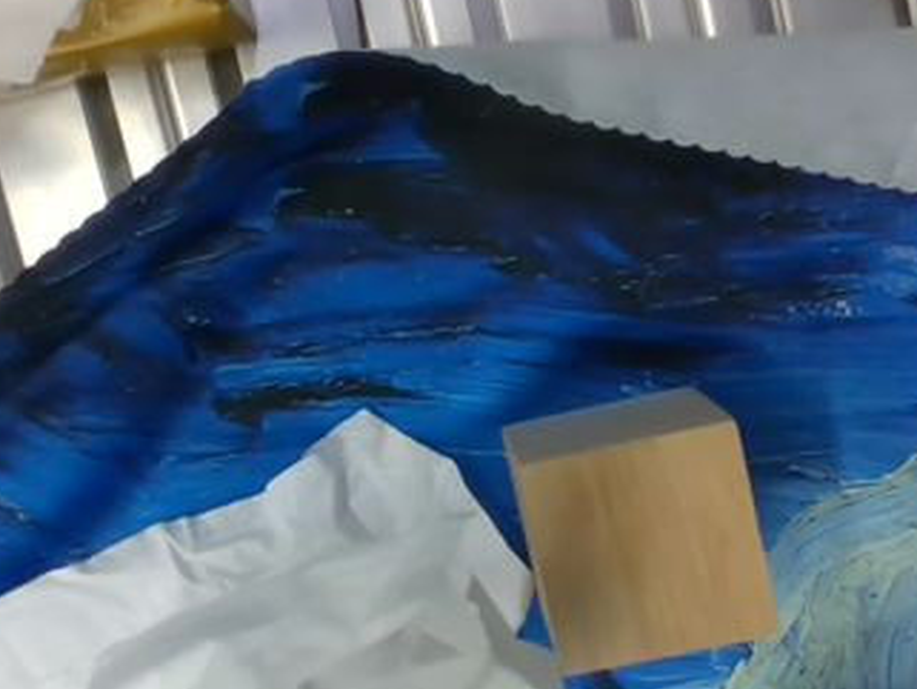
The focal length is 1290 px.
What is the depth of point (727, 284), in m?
0.389
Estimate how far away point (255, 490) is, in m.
0.398
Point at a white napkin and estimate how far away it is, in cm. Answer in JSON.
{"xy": [341, 590], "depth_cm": 39.6}
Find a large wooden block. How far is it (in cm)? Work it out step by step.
Position in the image: (627, 467)
Opposite edges: (531, 554), (752, 506)
Apparent size = √((752 − 531)² + (554 − 506)²) = 226 px
True size ≈ 5.9 cm
Depth = focal length × true size ÷ apparent size = 1290 × 5.9 ÷ 226 = 33.7 cm
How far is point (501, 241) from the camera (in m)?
0.389
